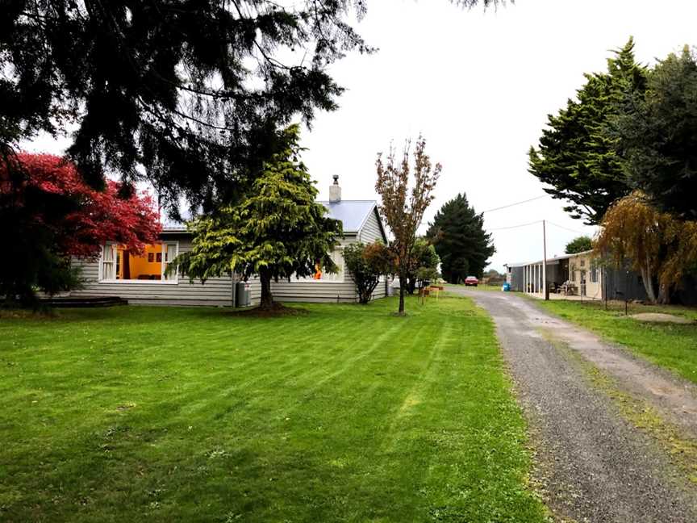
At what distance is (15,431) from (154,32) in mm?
3657

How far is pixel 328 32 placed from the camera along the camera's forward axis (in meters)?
3.82

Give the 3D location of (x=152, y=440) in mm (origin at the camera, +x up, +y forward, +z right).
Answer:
(-1571, 4211, -1727)

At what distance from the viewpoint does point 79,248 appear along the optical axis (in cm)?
1303

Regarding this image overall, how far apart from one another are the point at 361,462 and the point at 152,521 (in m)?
1.55

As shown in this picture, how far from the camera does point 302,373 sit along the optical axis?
6.82 meters

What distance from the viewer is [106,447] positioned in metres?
4.02

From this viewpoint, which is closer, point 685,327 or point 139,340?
point 139,340

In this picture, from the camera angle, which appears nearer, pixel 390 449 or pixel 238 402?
pixel 390 449

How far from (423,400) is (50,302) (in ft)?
13.5

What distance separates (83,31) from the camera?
332 centimetres

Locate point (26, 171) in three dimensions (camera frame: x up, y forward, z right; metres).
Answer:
(0.67, 3.57, -2.40)

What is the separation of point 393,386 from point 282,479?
2.90m

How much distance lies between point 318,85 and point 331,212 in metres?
18.9

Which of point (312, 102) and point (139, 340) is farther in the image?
point (139, 340)

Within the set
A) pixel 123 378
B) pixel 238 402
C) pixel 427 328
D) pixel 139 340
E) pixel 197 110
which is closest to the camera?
pixel 197 110

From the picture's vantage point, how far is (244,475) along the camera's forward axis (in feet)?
11.6

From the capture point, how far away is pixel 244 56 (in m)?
3.81

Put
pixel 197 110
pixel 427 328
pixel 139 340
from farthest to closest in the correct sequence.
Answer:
pixel 427 328
pixel 139 340
pixel 197 110

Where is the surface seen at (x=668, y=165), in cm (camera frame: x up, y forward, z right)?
(236, 1173, 783)

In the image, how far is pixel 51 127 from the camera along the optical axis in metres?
3.59

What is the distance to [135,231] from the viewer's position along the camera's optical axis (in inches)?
570

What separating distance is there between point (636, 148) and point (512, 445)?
1130 cm
